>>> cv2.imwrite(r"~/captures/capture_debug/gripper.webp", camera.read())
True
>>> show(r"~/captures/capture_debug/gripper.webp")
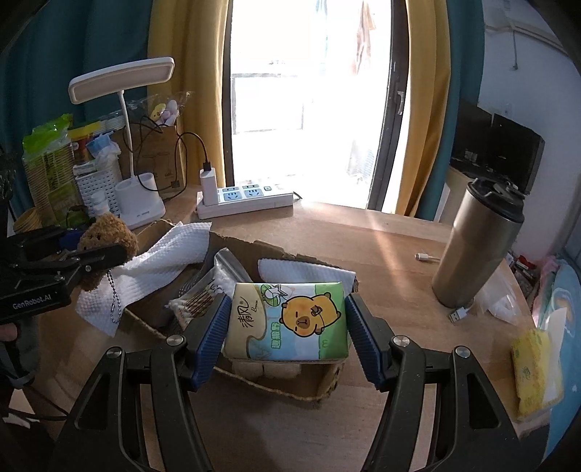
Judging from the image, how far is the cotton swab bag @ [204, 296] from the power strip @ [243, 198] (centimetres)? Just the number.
25.7
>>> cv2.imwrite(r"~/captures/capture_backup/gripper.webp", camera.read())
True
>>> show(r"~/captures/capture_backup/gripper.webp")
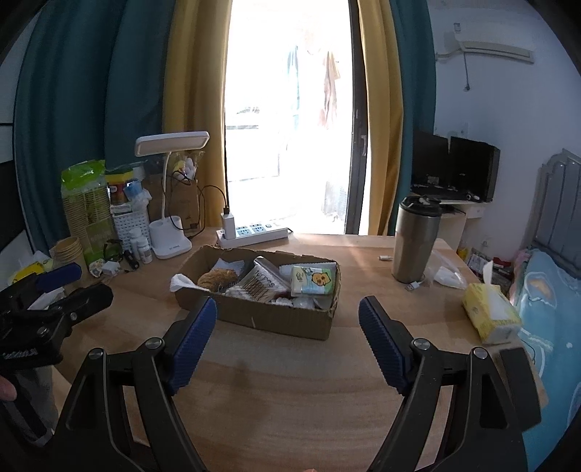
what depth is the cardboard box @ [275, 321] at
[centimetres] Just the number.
29.6
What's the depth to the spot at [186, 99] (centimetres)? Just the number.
57.6
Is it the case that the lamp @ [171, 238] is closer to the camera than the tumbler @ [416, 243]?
No.
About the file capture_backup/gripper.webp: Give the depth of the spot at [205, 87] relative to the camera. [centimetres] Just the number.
56.9
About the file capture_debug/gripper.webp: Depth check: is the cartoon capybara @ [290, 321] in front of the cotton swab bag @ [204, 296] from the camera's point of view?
Yes.
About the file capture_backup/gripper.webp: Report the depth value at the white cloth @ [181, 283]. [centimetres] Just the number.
30.4
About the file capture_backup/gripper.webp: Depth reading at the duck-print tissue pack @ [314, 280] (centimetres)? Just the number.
33.7
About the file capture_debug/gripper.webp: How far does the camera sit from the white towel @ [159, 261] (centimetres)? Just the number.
22.3
